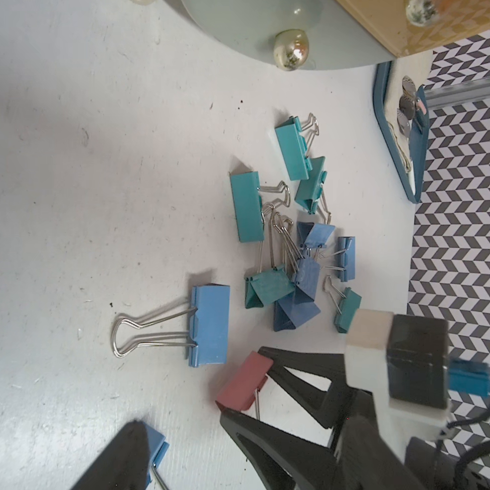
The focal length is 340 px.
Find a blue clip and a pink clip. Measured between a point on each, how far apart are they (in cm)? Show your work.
Blue clip: at (209, 296), depth ~ 23.1 cm
Pink clip: at (236, 396), depth ~ 23.4 cm
Difference in the image plane ~ 6.8 cm
Depth difference = 23.4 - 23.1 = 0.3 cm
Total distance = sqrt(difference in the image plane**2 + depth difference**2) = sqrt(6.8**2 + 0.3**2) = 6.8 cm
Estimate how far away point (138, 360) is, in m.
0.204
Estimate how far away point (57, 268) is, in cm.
16.6
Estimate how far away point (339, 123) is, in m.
0.428
